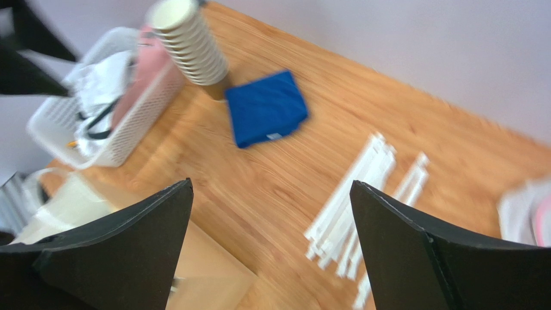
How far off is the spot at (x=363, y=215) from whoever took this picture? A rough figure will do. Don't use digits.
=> Thirteen centimetres.
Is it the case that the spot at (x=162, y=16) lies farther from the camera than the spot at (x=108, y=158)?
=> No.
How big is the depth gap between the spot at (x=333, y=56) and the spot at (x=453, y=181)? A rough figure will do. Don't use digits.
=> Seventeen centimetres.
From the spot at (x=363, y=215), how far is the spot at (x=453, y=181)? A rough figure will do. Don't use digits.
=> Forty-six centimetres.
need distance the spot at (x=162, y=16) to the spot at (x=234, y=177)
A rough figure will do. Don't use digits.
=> Thirty-four centimetres.
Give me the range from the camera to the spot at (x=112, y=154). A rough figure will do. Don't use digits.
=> Sixty-two centimetres.
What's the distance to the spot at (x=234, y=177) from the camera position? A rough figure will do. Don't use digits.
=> Sixty centimetres.
